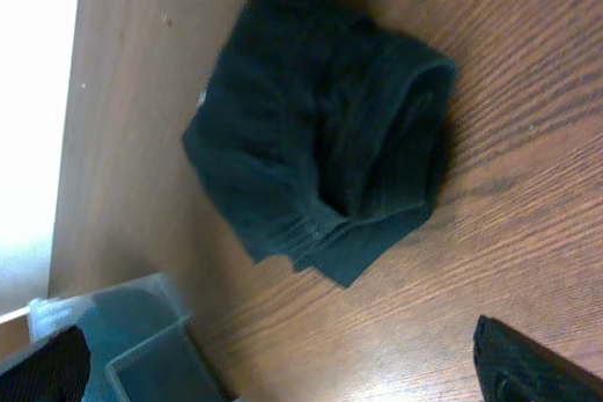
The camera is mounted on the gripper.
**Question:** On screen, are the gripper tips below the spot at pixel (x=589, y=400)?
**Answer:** no

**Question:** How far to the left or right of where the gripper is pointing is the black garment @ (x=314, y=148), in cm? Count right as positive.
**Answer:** 2.3

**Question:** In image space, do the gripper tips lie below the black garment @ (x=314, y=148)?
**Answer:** yes

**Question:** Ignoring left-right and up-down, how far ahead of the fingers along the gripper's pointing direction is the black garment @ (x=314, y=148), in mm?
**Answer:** 113

